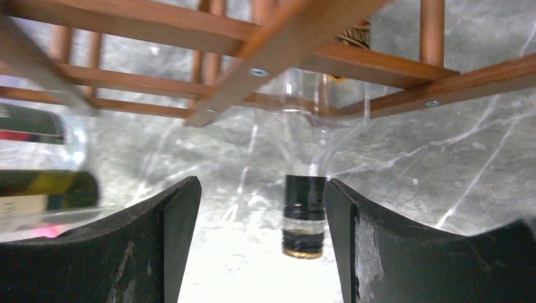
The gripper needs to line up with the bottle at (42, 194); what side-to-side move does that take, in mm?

Left 271 mm.

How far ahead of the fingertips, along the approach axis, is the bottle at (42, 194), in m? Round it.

0.09 m.

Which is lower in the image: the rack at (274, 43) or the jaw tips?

The jaw tips.

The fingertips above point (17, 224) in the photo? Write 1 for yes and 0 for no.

1.

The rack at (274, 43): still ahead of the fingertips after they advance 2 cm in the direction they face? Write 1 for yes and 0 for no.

0

